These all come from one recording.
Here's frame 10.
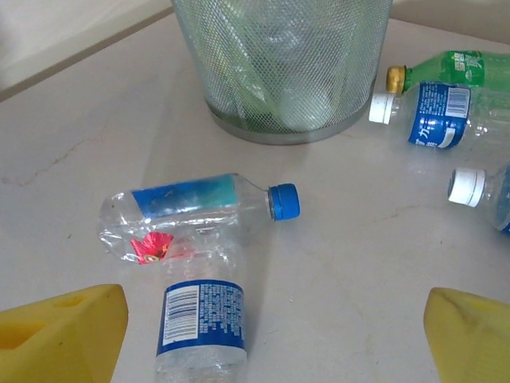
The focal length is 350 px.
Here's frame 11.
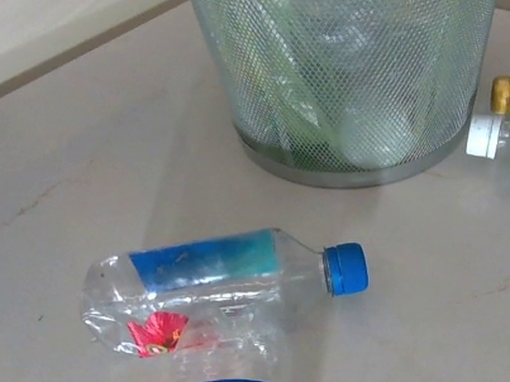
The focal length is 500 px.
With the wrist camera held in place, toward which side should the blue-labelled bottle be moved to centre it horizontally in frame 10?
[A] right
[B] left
[A] right
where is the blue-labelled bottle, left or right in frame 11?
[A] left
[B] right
[A] left
